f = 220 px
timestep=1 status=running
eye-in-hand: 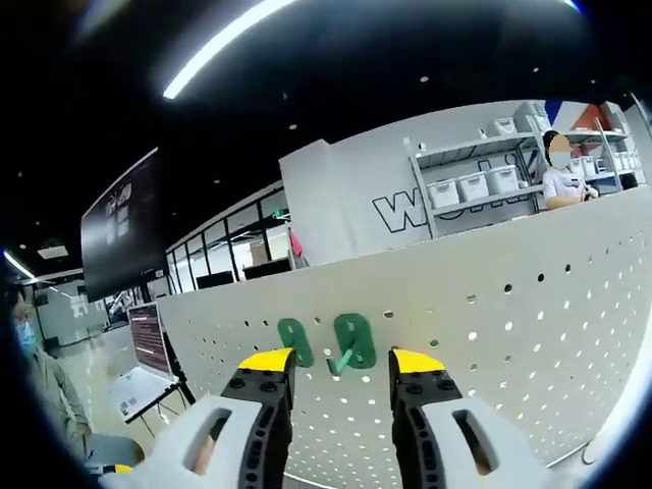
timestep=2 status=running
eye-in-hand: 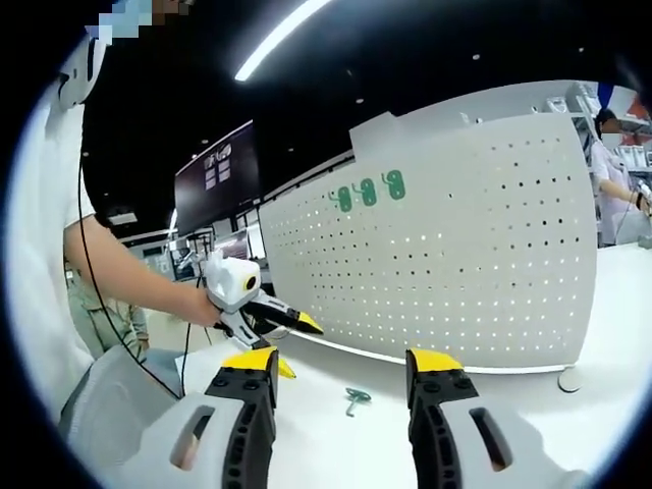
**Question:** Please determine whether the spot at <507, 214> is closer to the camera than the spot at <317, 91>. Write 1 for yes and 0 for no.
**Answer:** 1

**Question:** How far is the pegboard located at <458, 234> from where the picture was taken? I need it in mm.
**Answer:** approximately 259 millimeters

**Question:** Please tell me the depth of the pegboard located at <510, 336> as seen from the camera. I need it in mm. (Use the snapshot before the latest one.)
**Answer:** approximately 97 millimeters

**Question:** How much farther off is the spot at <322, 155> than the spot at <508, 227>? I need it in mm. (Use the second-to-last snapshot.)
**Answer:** approximately 2547 millimeters

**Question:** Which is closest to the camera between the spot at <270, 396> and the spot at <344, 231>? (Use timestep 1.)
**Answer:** the spot at <270, 396>

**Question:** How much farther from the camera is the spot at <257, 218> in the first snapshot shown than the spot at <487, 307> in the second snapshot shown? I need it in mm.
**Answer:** 3620 millimeters

